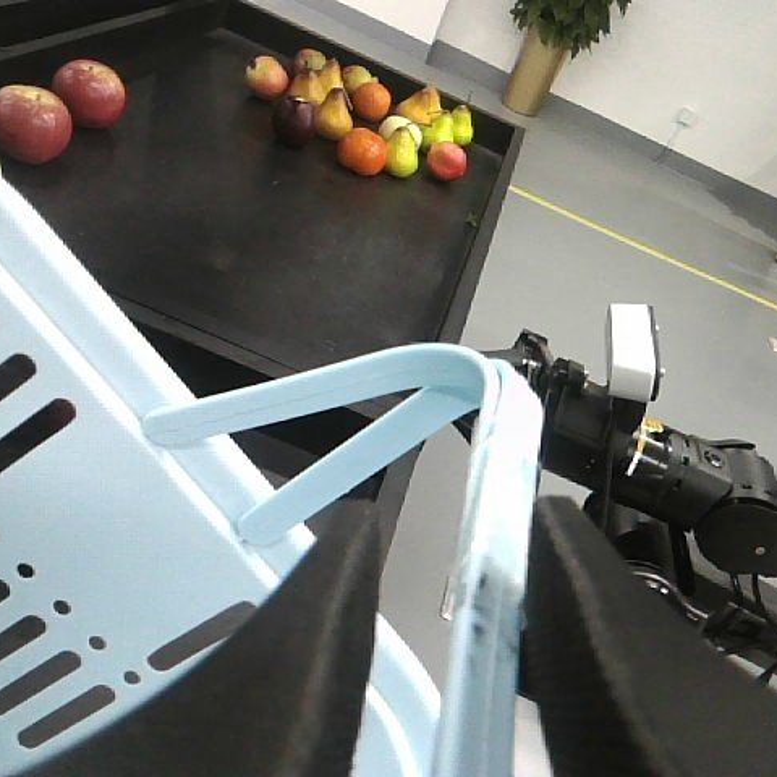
To bring the red apple into the middle of the view after focusing on the orange seen at (363, 146), should I tell the operator to pan right or left?
(A) right
(B) left
(B)
If this camera image were flipped horizontally twice, which side of the red apple would the orange seen at (363, 146) be on: left or right?
(A) left
(B) right
(B)
